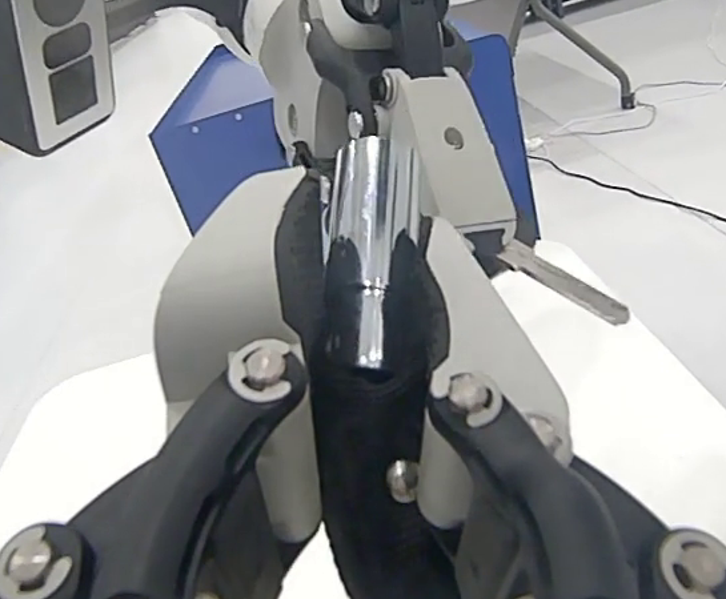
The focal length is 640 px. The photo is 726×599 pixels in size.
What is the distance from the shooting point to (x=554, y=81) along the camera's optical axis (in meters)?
3.014

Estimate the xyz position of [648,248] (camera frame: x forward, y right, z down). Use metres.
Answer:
(1.719, 0.779, -0.139)

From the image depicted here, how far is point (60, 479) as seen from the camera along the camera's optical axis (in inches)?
22.85

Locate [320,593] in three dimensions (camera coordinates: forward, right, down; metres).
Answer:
(0.417, -0.027, 0.184)

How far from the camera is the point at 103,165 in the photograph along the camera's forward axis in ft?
12.403

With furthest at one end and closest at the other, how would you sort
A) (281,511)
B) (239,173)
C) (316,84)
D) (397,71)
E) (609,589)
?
(239,173) > (316,84) > (397,71) > (281,511) > (609,589)

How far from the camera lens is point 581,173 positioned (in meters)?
2.164

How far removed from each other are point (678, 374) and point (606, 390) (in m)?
0.055

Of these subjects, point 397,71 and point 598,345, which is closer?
point 397,71

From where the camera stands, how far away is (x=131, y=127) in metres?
4.466

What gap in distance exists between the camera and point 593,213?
1948 mm

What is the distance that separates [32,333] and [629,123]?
2327 millimetres

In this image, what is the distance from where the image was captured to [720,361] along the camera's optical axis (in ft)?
4.341

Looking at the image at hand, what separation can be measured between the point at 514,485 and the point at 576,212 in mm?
2031

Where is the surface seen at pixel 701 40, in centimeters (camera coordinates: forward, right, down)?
(293.7, 165.0, -125.3)

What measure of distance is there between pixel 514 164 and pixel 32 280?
2.423 m

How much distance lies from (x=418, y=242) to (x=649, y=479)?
36.5cm

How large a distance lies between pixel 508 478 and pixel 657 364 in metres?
0.470

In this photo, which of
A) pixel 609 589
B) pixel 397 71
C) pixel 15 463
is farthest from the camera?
pixel 15 463

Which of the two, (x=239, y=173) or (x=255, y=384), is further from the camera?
(x=239, y=173)

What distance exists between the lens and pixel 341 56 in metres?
0.174

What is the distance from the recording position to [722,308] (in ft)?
4.756
